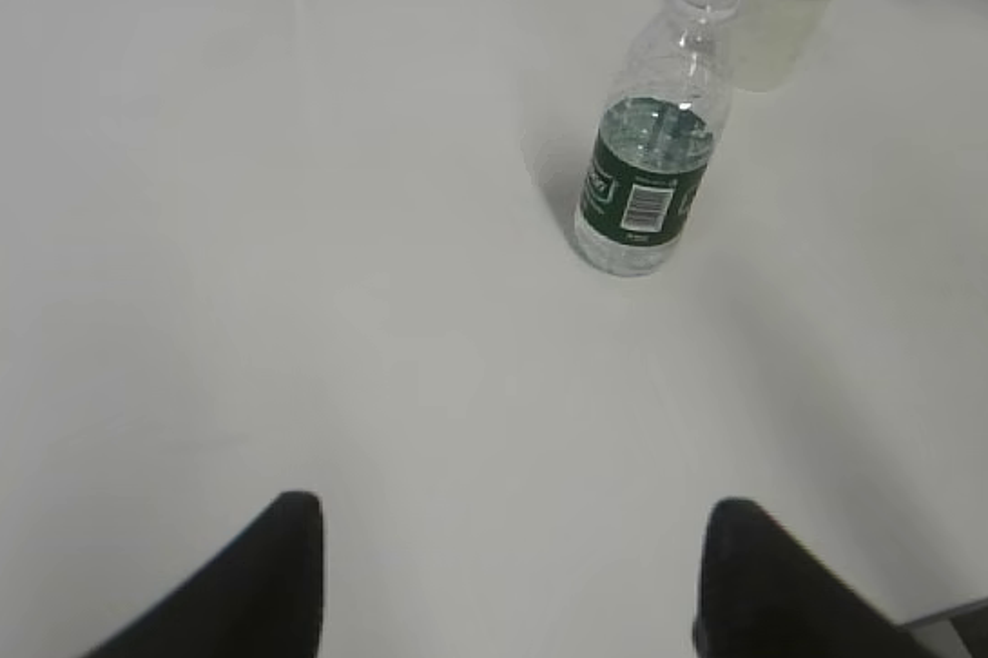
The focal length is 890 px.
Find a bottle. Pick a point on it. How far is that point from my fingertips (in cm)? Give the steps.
Where the fingertips would meet: pixel (526, 565), depth: about 12.0 cm
Bottle: pixel (669, 104), depth: about 38.7 cm
Forward = object depth - fingertip depth = 38.7 - 12.0 = 26.7 cm
Right of the fingertips: about 6.8 cm
Down from the fingertips: about -12.1 cm
Total distance = sqrt(forward^2 + right^2 + down^2) = sqrt(26.7^2 + 6.8^2 + (-12.1)^2) = 30.1 cm
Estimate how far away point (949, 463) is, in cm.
40.2
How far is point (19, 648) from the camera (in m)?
0.319
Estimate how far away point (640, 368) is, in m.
0.427
